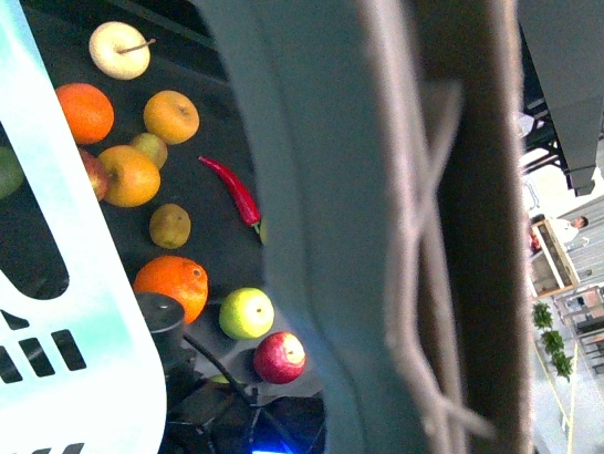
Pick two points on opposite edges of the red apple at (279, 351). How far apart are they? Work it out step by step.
Physical size ≈ 7.7 cm
Opposite edges: (279, 332), (279, 383)
Apparent size = 383 - 332 = 51 px
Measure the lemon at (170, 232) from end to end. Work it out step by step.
Physical size ≈ 6.2 cm
Opposite edges: (170, 204), (170, 248)
Apparent size = 248 - 204 = 44 px
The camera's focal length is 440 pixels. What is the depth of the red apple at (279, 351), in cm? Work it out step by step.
Distance = focal length × physical size / apparent size = 440 × 7.7 / 51 = 66.4 cm
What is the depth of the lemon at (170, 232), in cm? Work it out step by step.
Distance = focal length × physical size / apparent size = 440 × 6.2 / 44 = 62.0 cm
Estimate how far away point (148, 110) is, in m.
0.66
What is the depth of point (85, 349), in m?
0.22
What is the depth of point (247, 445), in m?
0.32
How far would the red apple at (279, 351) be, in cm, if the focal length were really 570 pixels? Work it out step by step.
Distance = focal length × physical size / apparent size = 570 × 7.7 / 51 = 86.1 cm
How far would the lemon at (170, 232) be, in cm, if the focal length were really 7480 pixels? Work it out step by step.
Distance = focal length × physical size / apparent size = 7480 × 6.2 / 44 = 1054.0 cm
